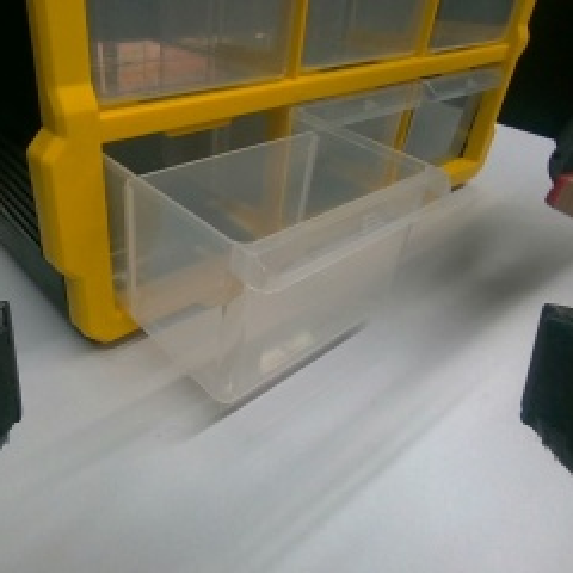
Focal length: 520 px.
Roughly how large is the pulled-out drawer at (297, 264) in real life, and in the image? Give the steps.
Real span ≈ 13.7 cm
Edges: (119, 286), (401, 252)
Span in pixels = √((401 − 119)² + (286 − 252)²) = 284 px
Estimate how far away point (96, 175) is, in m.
0.212
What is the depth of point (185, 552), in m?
0.189
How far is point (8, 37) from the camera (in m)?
0.208
